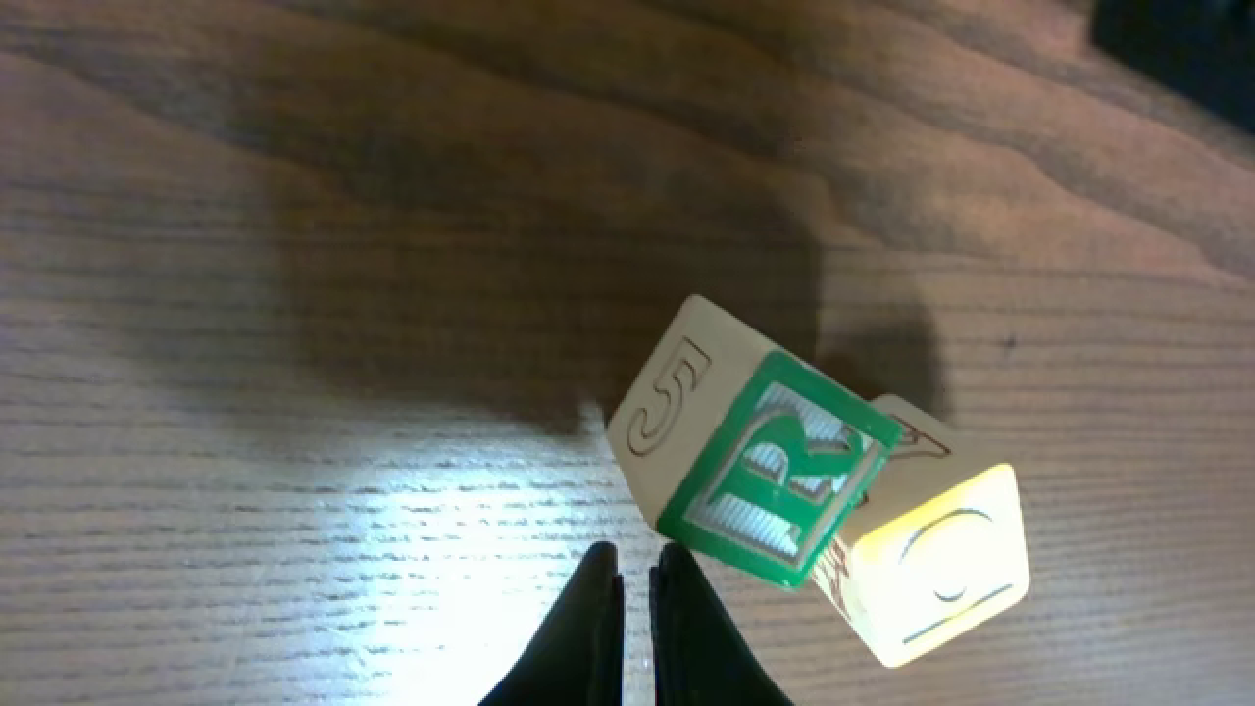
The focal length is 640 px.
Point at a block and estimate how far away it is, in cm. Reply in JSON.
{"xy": [752, 448], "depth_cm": 8.8}
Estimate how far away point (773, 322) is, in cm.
11.5
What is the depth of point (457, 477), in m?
0.109
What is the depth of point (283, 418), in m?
0.098
